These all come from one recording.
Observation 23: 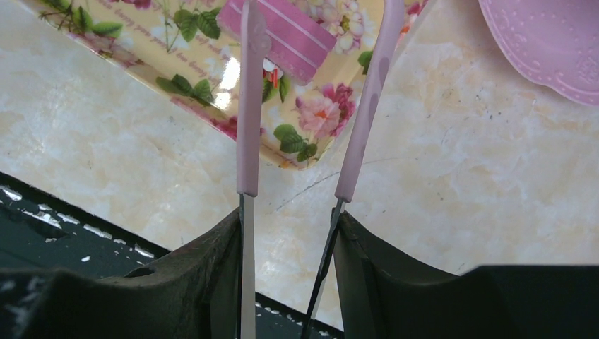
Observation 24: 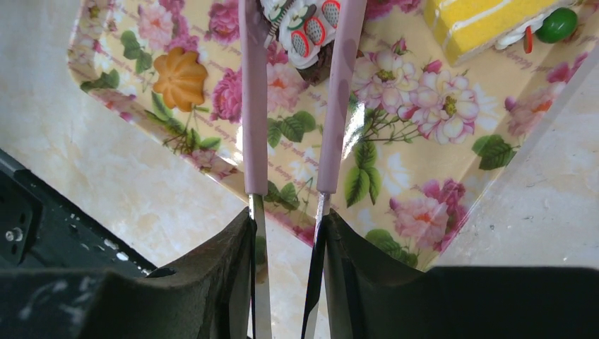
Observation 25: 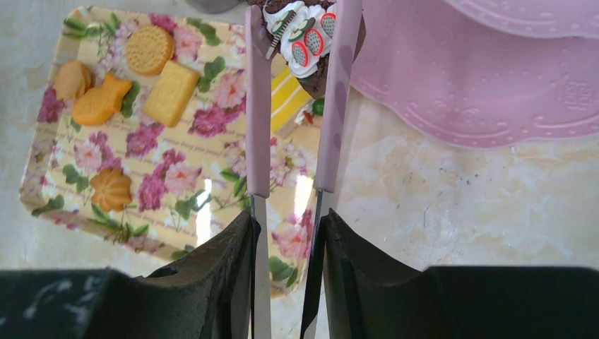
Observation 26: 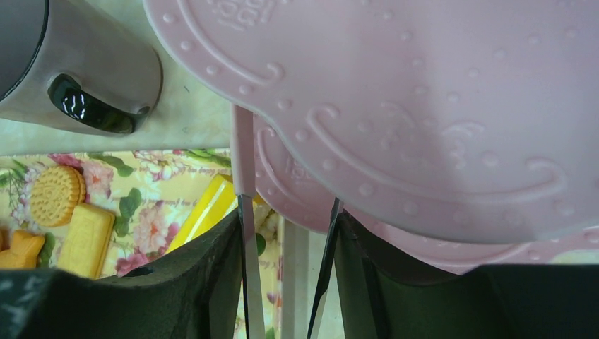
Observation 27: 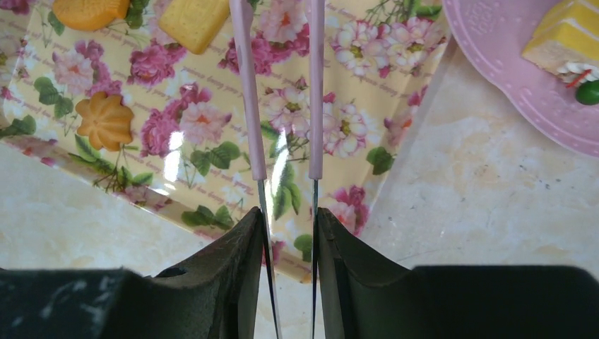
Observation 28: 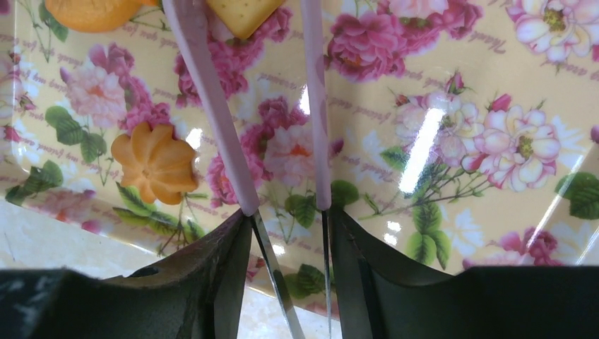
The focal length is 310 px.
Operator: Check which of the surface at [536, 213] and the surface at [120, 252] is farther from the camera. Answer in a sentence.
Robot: The surface at [120, 252] is further.
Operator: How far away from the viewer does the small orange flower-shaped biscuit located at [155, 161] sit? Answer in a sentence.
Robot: I'd say 0.145 meters.
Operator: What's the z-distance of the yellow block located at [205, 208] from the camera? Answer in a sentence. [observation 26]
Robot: That's 0.177 meters.
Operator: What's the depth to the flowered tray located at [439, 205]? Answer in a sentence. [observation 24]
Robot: The flowered tray located at [439, 205] sits about 0.172 meters away.
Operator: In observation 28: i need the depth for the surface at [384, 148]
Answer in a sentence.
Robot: I'd say 0.141 meters.
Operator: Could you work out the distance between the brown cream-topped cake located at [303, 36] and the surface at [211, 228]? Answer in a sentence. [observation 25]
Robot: The distance is about 0.185 meters.
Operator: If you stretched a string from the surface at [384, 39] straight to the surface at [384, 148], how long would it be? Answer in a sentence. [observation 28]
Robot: That's roughly 0.047 meters.
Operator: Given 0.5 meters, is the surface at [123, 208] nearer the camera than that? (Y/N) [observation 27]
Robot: Y
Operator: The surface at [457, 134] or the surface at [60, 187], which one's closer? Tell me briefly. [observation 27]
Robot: the surface at [457, 134]
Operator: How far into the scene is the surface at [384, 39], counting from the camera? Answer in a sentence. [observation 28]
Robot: The camera is 0.129 meters from the surface at [384, 39].
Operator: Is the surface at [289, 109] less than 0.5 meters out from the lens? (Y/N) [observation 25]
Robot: Y
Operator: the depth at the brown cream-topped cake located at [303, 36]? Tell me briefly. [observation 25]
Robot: Roughly 0.145 meters from the viewpoint.
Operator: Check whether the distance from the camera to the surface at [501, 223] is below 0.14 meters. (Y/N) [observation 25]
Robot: N
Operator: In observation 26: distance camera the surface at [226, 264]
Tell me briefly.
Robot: 0.101 meters or so.
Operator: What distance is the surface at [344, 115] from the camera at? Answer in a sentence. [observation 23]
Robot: It's roughly 0.210 meters from the lens.
